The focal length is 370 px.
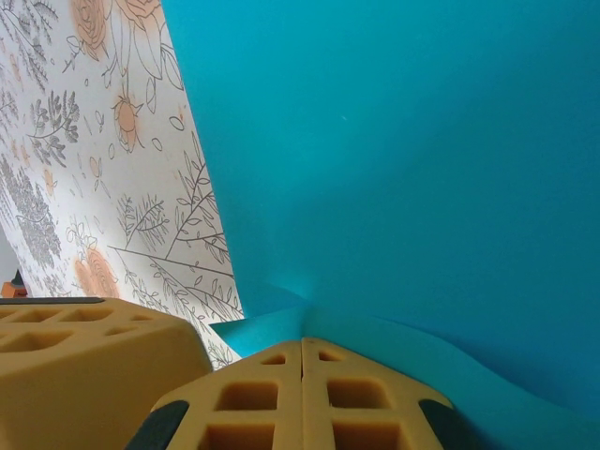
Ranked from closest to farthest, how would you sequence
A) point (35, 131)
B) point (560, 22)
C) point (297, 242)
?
point (560, 22) → point (297, 242) → point (35, 131)

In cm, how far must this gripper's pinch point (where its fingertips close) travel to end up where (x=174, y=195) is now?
6.5

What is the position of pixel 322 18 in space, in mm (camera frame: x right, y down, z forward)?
(4, -35, 62)

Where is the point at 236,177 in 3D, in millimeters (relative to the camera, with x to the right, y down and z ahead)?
(-16, -12, 93)

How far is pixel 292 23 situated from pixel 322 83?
13 mm

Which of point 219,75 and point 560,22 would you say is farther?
point 219,75

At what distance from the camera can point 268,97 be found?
0.076 m

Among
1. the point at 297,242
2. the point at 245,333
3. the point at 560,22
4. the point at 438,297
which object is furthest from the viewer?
the point at 245,333

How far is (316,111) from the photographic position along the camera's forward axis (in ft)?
0.225

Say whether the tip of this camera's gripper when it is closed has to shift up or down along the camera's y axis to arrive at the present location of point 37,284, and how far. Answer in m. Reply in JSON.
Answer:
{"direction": "down", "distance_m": 0.032}

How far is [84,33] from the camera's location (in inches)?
5.11

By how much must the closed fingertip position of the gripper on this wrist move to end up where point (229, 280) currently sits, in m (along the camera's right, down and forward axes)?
(-0.022, -0.017, 0.017)

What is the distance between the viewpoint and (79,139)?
166 mm

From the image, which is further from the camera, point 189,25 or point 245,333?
point 245,333

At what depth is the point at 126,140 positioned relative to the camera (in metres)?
0.132

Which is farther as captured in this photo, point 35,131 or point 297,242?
point 35,131

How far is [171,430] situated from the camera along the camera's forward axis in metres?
0.056

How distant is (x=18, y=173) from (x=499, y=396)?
0.352 m

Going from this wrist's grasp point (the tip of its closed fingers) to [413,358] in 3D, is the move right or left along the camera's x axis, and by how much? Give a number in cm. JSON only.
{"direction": "right", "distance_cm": 2.1}

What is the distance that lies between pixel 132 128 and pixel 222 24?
0.062m

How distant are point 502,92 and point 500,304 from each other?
0.030 metres

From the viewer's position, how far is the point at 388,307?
0.230 ft

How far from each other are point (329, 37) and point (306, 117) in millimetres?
15

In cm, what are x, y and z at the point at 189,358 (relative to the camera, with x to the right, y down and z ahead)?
(-2.4, 2.9, 7.8)

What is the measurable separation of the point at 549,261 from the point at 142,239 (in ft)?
0.456

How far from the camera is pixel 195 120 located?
9.8 centimetres

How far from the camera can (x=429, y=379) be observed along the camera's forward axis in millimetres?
68
